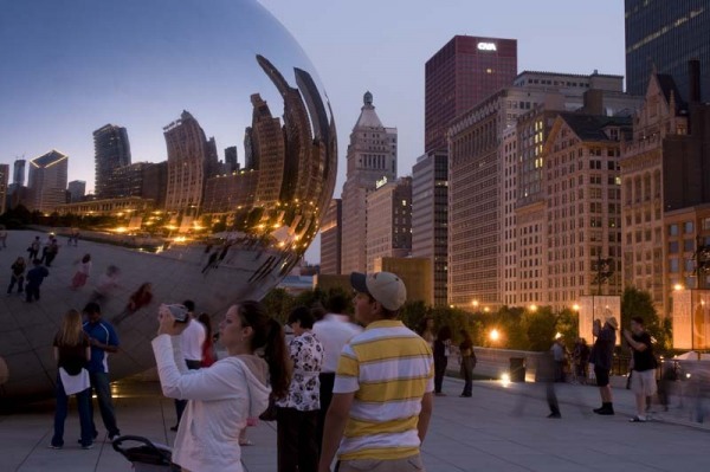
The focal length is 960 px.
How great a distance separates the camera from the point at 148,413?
1320 centimetres

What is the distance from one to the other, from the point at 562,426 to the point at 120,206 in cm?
732

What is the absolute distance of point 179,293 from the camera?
11406mm

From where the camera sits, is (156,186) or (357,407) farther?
(156,186)

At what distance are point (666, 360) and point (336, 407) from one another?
60.5ft

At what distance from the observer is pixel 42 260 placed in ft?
34.6

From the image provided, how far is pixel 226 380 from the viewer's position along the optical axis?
4590 mm

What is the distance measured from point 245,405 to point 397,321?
876mm

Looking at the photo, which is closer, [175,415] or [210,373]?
[210,373]

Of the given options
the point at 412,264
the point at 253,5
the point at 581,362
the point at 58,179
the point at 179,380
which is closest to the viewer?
the point at 179,380

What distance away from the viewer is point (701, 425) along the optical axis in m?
14.6

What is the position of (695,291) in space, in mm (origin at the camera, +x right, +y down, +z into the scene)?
(13549, 2215, 38250)

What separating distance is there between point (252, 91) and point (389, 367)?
7.28 metres

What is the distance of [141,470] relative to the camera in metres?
5.21

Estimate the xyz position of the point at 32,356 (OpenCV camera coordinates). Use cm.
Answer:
(-382, 143, 1138)

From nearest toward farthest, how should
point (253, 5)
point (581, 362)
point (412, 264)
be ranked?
1. point (253, 5)
2. point (581, 362)
3. point (412, 264)

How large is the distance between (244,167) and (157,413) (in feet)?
13.3

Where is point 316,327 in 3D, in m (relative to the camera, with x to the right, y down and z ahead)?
(-0.35, 0.82, 8.66)

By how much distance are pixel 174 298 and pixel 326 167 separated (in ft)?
9.58

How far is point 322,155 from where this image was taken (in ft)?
42.3

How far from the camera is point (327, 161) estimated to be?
13.1 metres

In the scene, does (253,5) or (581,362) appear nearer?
(253,5)

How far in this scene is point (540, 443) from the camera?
1198 cm
